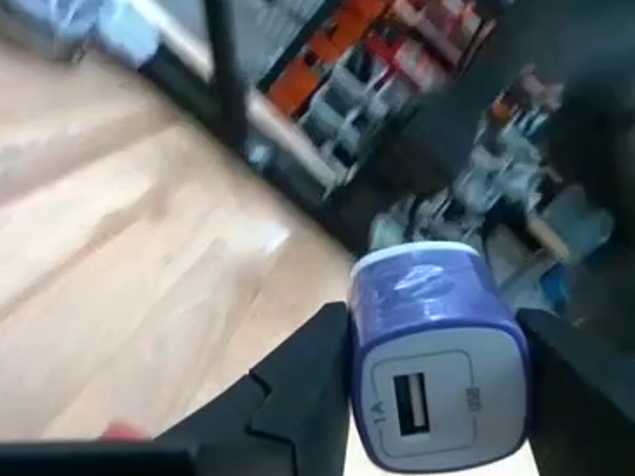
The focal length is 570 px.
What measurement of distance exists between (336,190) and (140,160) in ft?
0.635

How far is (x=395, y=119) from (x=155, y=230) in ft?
0.748

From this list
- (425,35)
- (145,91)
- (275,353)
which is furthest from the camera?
(425,35)

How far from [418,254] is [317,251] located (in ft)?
1.346

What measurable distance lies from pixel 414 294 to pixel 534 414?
2.7cm

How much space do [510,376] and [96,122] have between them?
1.330 feet

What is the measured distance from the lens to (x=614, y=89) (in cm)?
15.5

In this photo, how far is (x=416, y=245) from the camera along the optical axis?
109 millimetres

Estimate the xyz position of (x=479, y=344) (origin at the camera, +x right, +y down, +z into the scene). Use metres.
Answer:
(0.025, 0.016, 0.084)

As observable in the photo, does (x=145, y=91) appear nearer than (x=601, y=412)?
No

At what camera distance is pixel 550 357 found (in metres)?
0.081

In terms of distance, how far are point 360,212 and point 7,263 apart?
1.066 ft

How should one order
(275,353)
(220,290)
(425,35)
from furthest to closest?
1. (425,35)
2. (220,290)
3. (275,353)

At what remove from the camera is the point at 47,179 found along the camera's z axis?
13.82 inches

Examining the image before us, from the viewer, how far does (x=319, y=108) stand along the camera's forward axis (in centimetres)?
248.1

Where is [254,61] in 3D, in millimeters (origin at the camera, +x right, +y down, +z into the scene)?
(-276, -798, 2581)

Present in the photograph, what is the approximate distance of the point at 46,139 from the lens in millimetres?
377

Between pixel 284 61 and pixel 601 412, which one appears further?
pixel 284 61

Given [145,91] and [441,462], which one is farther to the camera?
[145,91]

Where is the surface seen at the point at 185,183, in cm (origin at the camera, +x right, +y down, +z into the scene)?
(-10.1, -4.2, 45.0)

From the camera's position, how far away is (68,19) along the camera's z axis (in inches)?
17.02

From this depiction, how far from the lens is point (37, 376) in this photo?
258 millimetres

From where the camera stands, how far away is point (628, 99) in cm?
15.3
